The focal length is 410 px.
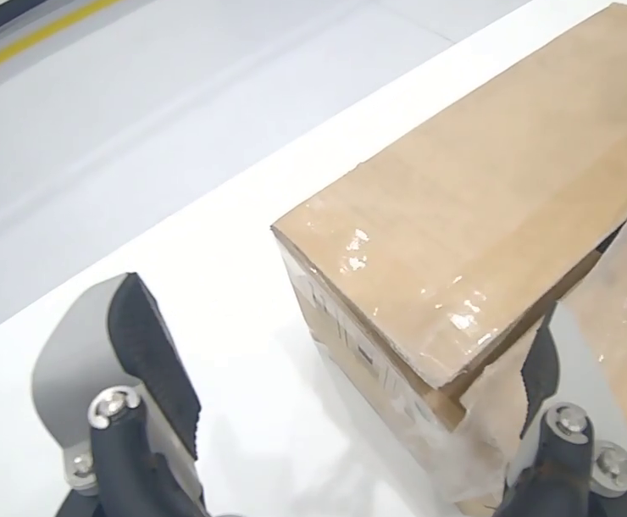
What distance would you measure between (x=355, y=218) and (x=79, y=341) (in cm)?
13.4

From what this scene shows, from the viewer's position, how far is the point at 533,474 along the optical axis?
0.230ft

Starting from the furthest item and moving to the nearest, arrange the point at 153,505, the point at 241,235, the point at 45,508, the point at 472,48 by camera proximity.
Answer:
the point at 472,48, the point at 241,235, the point at 45,508, the point at 153,505

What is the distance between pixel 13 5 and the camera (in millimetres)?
1727

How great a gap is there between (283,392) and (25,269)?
113.5 cm

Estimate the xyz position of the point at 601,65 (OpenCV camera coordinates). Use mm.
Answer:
(170, -116, 228)

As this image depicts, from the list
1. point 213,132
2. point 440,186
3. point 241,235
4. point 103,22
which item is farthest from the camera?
point 103,22

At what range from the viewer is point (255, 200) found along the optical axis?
0.42m

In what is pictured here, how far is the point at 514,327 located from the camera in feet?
0.51

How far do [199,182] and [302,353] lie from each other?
1025 millimetres

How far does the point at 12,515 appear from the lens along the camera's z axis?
29.8cm

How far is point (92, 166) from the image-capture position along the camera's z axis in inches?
52.59

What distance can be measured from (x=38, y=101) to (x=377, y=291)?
5.919ft

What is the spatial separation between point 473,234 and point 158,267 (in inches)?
12.34

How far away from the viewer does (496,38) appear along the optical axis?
50.4 centimetres

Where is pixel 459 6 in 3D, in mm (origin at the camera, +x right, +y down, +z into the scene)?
(568, -991, 1575)

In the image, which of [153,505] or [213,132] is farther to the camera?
[213,132]

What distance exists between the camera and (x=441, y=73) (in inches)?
18.94

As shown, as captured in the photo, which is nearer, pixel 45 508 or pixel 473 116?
pixel 473 116

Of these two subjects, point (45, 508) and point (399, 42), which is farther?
point (399, 42)

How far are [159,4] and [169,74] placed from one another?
18.68 inches

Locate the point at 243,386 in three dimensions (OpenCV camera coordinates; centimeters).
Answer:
(-5.7, 10.6, 33.2)

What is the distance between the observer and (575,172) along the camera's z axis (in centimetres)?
18.4
